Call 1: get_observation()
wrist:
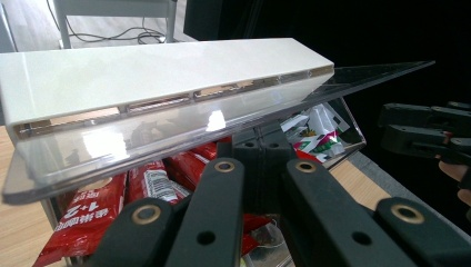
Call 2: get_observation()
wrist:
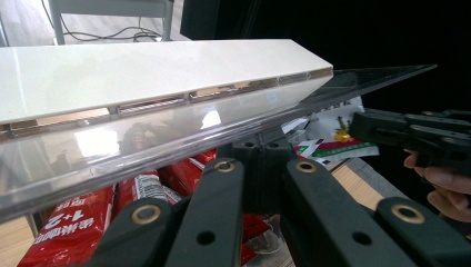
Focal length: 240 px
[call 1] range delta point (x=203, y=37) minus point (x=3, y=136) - 158.0 cm
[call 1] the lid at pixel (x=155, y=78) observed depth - 15.7 cm
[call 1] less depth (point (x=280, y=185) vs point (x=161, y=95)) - point (x=280, y=185)
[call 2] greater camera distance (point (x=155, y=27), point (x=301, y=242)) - point (x=155, y=27)
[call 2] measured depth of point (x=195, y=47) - 19.6 cm
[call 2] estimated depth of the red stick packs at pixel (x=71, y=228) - 8.6 cm
